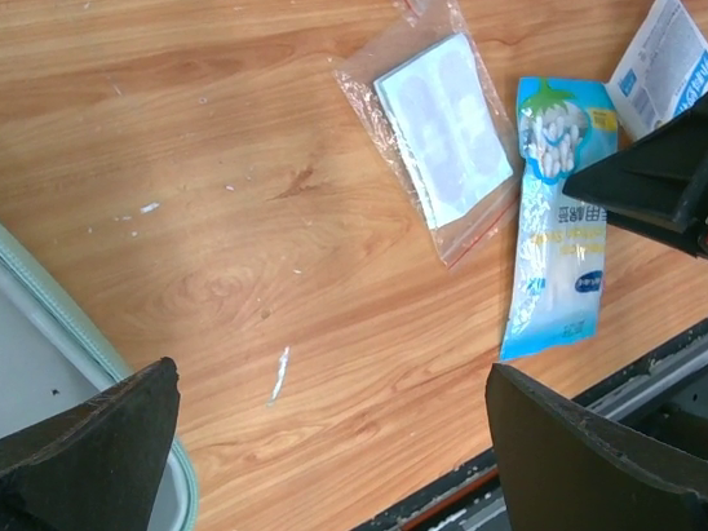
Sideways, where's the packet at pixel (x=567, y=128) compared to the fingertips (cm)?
right: 14.4

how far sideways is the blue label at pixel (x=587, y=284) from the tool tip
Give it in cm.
right: 17.3

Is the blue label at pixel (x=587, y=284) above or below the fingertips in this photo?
above

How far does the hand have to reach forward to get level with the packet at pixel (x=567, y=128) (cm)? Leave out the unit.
22.3

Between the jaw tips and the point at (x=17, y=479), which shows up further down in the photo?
the point at (x=17, y=479)

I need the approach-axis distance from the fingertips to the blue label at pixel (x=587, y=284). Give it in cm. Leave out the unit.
17.4

